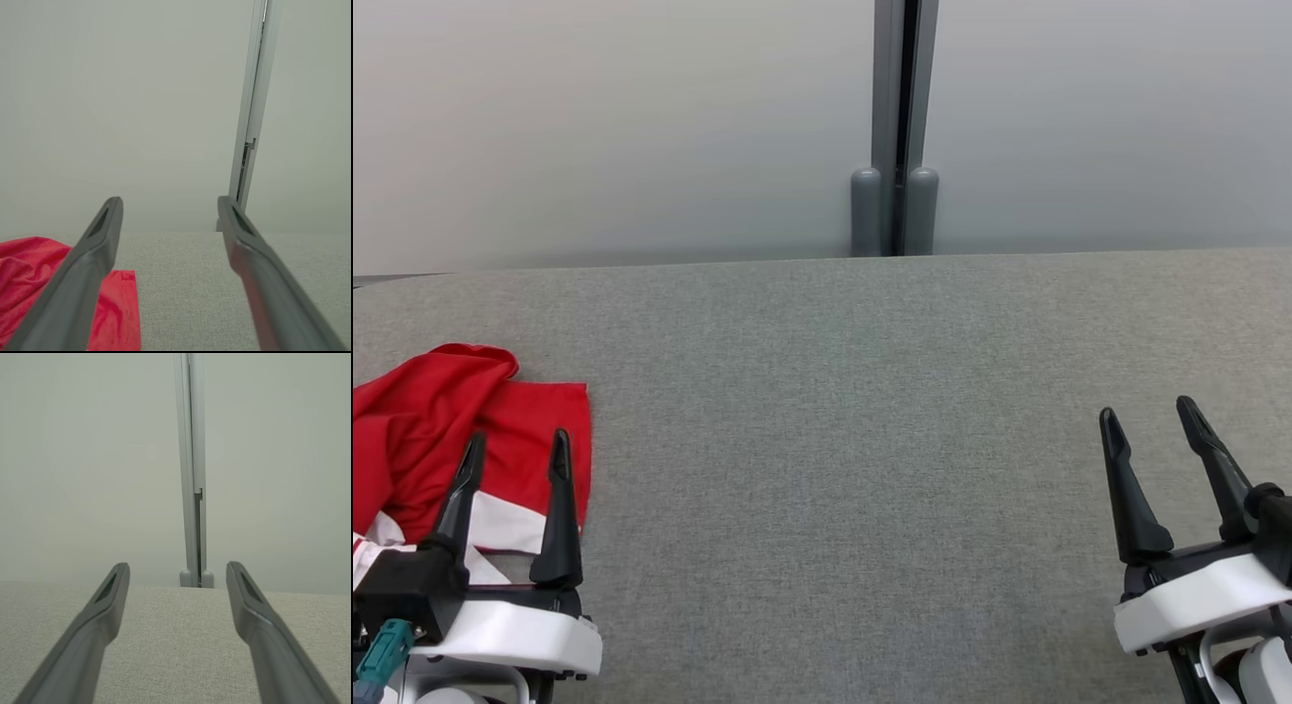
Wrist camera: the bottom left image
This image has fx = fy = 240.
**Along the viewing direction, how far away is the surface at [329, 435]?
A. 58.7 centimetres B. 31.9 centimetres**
A.

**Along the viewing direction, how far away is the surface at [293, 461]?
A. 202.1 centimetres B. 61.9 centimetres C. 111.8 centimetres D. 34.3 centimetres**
B.

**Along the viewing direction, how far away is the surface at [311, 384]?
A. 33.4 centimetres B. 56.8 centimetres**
B.

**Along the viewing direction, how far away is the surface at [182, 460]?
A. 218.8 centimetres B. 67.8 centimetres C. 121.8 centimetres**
B.

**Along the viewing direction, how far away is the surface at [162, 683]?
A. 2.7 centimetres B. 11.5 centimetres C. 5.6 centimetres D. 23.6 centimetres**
D.

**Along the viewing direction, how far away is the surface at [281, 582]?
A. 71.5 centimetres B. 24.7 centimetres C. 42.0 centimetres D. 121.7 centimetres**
A.

